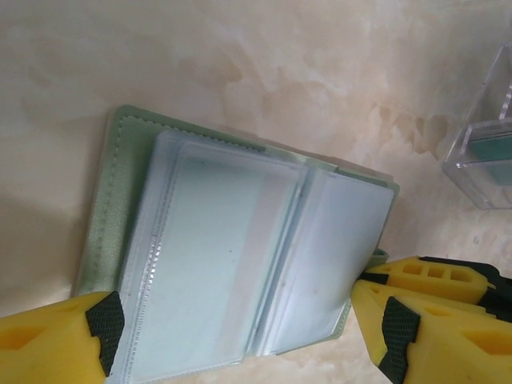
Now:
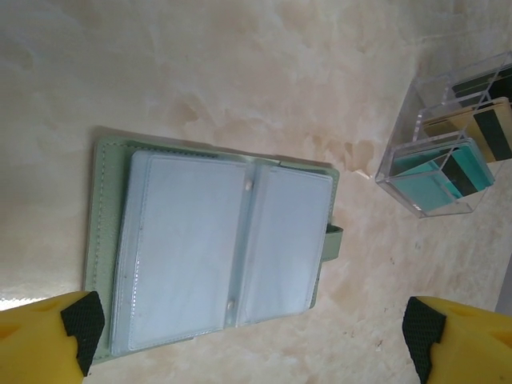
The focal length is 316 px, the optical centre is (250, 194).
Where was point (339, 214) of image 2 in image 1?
[399, 205]
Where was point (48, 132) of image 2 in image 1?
[36, 90]
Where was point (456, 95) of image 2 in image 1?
out of view
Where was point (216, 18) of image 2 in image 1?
out of view
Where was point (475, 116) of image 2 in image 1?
out of view
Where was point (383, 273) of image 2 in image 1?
hidden
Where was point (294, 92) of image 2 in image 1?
[366, 48]
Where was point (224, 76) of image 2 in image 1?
[280, 20]
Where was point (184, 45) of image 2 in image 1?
out of view
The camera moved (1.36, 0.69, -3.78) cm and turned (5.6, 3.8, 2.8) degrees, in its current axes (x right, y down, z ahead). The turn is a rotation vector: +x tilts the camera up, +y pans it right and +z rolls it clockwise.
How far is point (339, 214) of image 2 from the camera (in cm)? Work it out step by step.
Match in image 1: (399, 205)
Lens distortion: small
With the camera's turn undone = (399, 205) rotated by (-5.6, -3.8, -2.8) degrees = (376, 229)
Disparity in x = 376 - 339 = 37 px
Pixels from centre = 376 - 250 = 126 px
Depth = (focal length · move right - pixels from centre · move ahead) / disparity = (316 · 1.36 - 126 · (-3.78)) / 37 = (429.76 - (-476.28)) / 37 = 906.04 / 37 = 24.5 cm
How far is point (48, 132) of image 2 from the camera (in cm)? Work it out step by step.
Match in image 1: (36, 90)
Lens distortion: small
With the camera's turn undone = (36, 90) rotated by (-5.6, -3.8, -2.8) degrees = (6, 130)
Disparity in x = 6 - 48 = -42 px
Pixels from centre = 6 - 250 = -244 px
Depth = (focal length · move right - pixels from centre · move ahead) / disparity = (316 · 1.36 - (-244) · (-3.78)) / (-42) = (429.76 - 922.32) / (-42) = -492.56 / (-42) = 11.7 cm
